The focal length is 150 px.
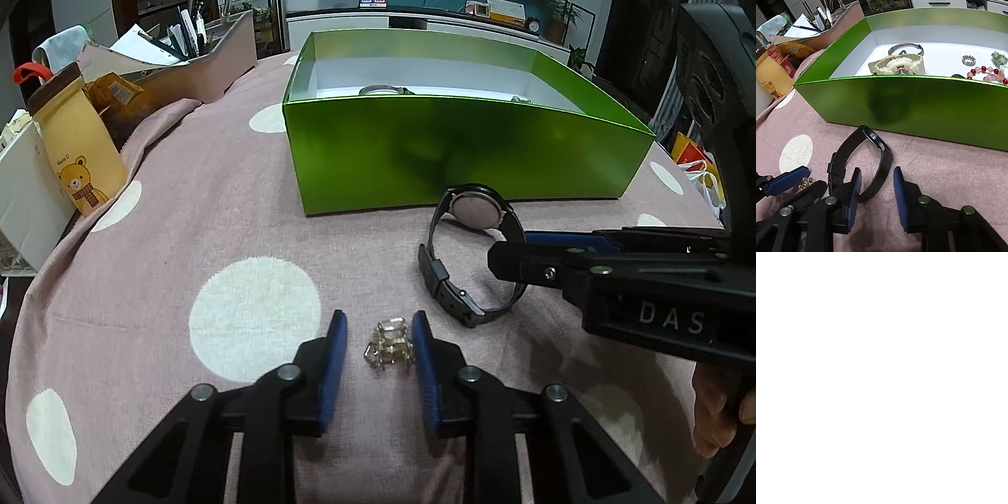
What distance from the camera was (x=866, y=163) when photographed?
0.15 metres

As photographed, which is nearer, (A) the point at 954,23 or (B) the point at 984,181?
(B) the point at 984,181

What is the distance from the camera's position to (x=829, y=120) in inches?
7.53

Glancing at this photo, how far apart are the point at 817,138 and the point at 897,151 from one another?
0.371 ft

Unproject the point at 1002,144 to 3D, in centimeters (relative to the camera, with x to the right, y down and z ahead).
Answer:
(10.6, 1.4, 10.0)

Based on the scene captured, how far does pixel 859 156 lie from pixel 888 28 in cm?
24.0

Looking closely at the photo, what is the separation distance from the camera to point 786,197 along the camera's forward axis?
0.491ft

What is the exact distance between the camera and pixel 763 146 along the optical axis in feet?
0.76

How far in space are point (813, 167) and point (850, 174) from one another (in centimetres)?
5.5

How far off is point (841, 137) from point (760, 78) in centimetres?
28.3

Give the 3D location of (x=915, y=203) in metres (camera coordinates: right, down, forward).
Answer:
(0.019, 0.044, 0.076)

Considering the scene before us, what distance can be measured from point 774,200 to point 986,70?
0.35 metres

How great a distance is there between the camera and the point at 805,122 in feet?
0.72

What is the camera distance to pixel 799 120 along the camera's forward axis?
23.0 cm

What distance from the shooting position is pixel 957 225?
5.9cm

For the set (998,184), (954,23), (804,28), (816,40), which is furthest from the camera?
(816,40)

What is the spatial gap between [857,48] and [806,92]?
0.449ft

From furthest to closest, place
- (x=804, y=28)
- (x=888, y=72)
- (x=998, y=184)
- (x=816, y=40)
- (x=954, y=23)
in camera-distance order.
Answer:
(x=816, y=40)
(x=804, y=28)
(x=954, y=23)
(x=888, y=72)
(x=998, y=184)

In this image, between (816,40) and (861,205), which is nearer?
(861,205)

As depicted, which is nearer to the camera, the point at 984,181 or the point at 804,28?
the point at 984,181

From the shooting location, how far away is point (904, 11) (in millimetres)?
206

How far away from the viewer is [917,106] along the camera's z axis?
0.354 feet

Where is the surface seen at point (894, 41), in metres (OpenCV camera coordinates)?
(0.025, -0.169, 0.269)
